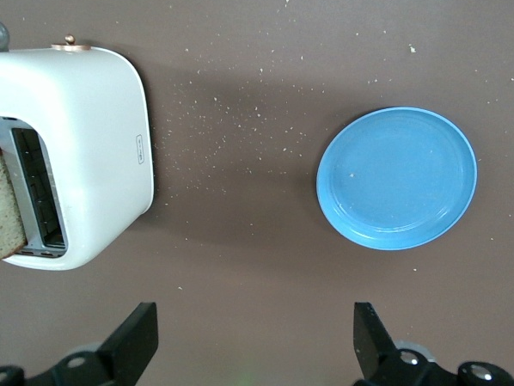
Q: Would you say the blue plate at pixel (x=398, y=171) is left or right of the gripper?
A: right
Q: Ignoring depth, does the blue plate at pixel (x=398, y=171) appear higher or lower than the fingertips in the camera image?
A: higher
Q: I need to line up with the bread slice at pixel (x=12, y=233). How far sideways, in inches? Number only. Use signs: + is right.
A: -10.2
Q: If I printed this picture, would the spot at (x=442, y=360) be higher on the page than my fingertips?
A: no
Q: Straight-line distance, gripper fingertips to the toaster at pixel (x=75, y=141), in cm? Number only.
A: 24.8
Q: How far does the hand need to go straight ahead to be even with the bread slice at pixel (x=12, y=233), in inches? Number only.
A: 6.7
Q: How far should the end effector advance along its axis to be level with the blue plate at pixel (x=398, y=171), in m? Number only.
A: 0.277
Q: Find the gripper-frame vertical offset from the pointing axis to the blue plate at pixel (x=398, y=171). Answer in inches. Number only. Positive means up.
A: 2.1
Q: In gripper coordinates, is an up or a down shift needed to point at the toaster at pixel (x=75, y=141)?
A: up
